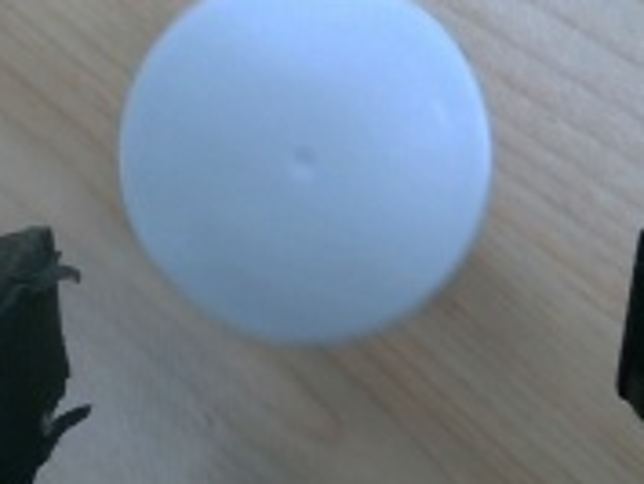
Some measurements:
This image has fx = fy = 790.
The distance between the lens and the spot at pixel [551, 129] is fourteen centimetres.
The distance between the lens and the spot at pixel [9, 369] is eight centimetres.
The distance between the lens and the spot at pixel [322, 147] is eight centimetres.
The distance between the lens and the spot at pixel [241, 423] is fourteen centimetres.
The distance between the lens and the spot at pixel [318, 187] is eight centimetres.
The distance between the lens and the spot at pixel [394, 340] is fourteen centimetres.
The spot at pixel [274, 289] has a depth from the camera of nine centimetres.
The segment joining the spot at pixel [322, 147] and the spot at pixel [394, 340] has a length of seven centimetres.
